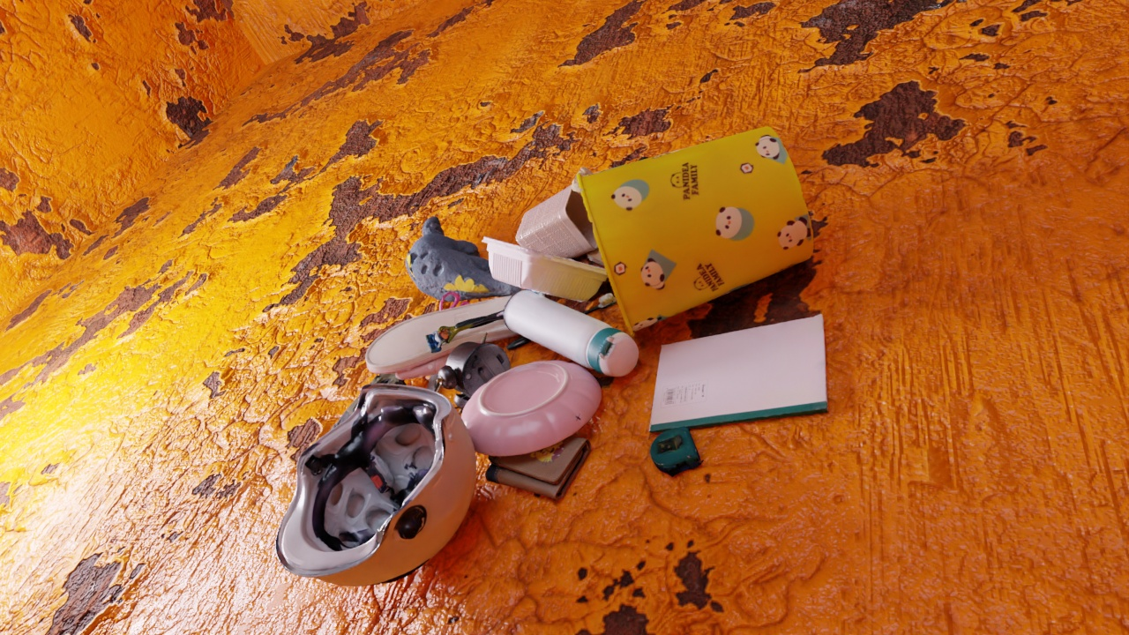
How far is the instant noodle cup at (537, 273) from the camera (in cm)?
120.3
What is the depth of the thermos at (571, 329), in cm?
111.7
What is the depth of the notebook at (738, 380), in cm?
97.5
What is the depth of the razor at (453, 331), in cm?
120.6
